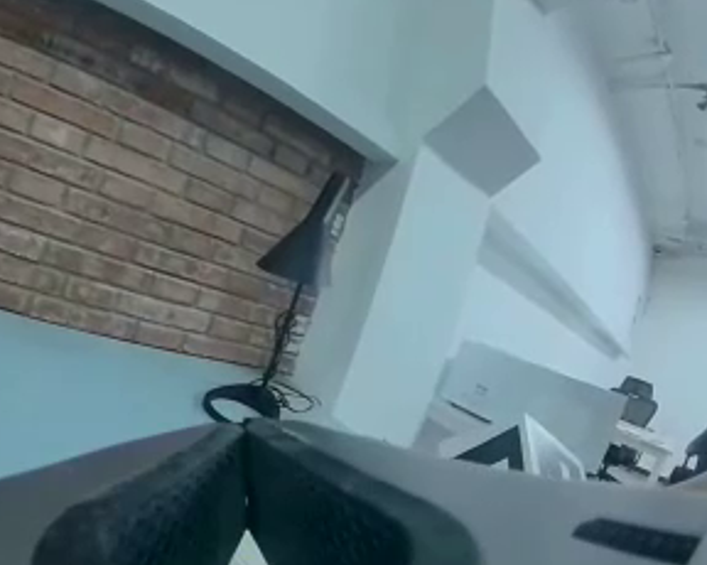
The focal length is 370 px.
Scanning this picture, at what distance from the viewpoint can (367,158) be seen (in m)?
1.096

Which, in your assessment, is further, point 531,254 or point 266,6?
point 531,254

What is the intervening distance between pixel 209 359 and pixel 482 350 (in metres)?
1.005

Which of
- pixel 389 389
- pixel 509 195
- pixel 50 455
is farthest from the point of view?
pixel 509 195

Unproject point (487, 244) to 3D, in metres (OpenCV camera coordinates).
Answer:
(0.607, -0.163, 1.715)

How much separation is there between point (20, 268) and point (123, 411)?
387 mm

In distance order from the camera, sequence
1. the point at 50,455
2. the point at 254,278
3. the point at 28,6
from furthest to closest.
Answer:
the point at 254,278, the point at 28,6, the point at 50,455

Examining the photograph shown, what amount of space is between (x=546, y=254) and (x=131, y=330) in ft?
5.891

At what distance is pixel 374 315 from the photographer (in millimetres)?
968

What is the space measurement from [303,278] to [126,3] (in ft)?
2.051

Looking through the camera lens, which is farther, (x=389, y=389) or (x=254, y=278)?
(x=389, y=389)

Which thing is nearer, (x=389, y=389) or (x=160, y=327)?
(x=160, y=327)

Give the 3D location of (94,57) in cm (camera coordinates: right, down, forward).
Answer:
(-50.1, -46.1, 54.0)

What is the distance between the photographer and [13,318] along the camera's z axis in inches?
20.52

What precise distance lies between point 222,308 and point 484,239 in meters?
1.225

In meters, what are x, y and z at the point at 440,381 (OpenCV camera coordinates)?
(0.351, 0.391, 1.513)

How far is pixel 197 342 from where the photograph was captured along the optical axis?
2.793 feet

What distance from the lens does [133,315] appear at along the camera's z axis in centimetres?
72.5

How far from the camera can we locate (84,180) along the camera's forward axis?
23.25 inches

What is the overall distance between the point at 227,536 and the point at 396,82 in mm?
1065

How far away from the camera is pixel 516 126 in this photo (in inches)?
38.89

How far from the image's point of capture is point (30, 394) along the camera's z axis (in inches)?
14.72

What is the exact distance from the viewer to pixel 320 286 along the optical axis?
2.192ft
